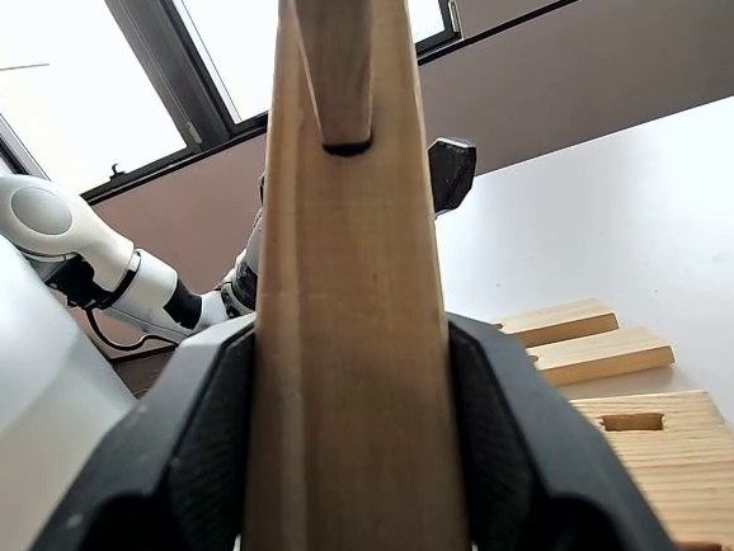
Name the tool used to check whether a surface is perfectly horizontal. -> A spirit level
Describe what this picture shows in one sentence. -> A gripper holds a long piece of wood in front of the camera, with more wooden pieces on a white table to the right and a white robot arm to the left near some windows.
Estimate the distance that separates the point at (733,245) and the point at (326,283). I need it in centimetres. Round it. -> 50
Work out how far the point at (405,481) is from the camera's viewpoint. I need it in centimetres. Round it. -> 7
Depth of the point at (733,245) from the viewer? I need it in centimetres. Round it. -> 40
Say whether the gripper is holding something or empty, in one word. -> Holding
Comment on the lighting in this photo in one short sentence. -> Bright light from the windows leaves them washed out to white.
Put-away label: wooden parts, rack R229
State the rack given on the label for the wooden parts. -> Rack R229
